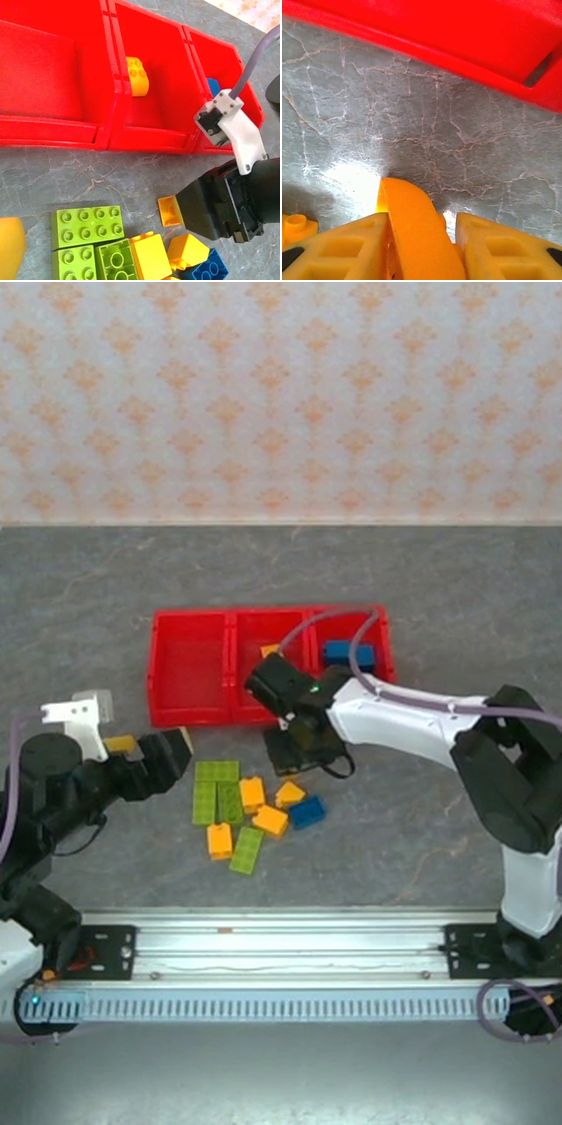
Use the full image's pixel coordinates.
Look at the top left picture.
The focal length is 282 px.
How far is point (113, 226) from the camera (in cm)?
26.8
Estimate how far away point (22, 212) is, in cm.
24.7
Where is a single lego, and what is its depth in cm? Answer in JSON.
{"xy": [138, 76], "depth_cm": 38.1}
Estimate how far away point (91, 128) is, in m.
0.27
